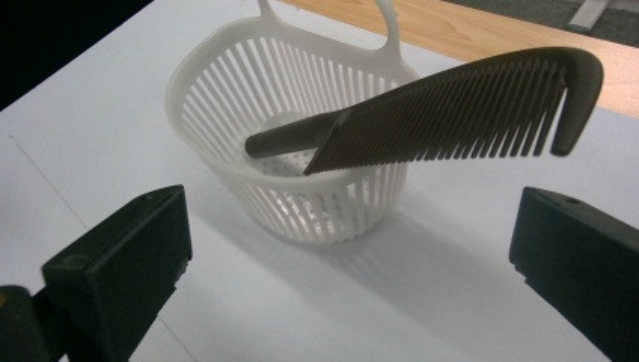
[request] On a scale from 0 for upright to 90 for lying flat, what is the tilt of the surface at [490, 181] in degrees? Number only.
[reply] 90
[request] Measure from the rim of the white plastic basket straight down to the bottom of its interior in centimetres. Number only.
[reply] 9.2
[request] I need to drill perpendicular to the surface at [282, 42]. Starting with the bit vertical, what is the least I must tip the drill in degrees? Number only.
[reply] 89
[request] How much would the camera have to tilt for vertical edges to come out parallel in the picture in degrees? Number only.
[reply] 58
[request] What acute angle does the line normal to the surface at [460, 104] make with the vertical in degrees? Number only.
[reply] 33
